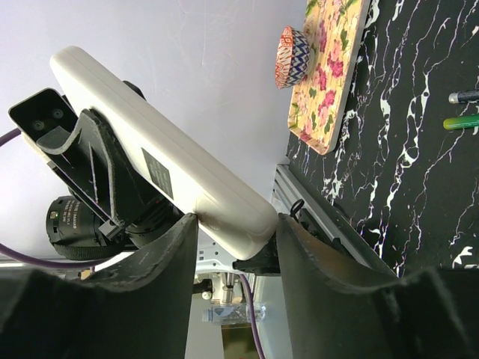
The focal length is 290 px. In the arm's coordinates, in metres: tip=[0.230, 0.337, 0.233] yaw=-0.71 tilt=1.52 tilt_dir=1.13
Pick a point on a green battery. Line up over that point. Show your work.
Green battery: pixel (466, 121)
Where the gripper would land: right of the picture
Error right in the picture ≈ -0.026 m
Error up in the picture ≈ 0.106 m
Picture right, in the arm's axes = (cos(yaw), sin(yaw)) = (cos(-0.71), sin(-0.71)) = (0.758, -0.652)
Picture up, in the arm's axes = (-sin(yaw), cos(yaw)) = (0.652, 0.758)
Move = error right · picture right + error up · picture up = -0.026 · (0.758, -0.652) + 0.106 · (0.652, 0.758) = (0.049, 0.097) m
Target = tip + move = (0.230, 0.337) + (0.049, 0.097) = (0.279, 0.434) m
Distance to move = √(0.049² + 0.097²) = 0.109 m
Already lined up (within 0.02 m)? 0.109 ≥ 0.02, so no
